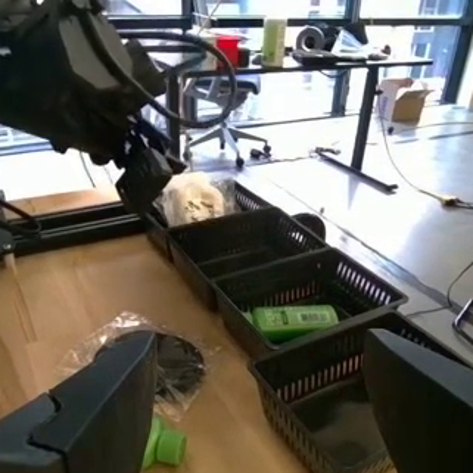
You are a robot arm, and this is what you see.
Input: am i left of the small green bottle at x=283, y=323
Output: Yes.
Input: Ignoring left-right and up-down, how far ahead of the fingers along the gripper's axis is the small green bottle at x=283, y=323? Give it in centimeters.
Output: 30.9 cm.
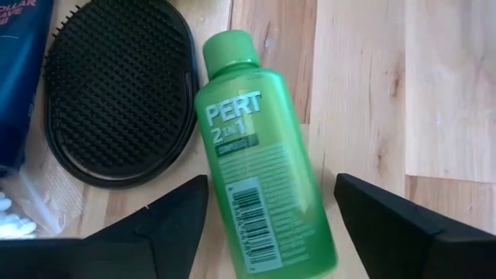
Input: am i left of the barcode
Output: No.
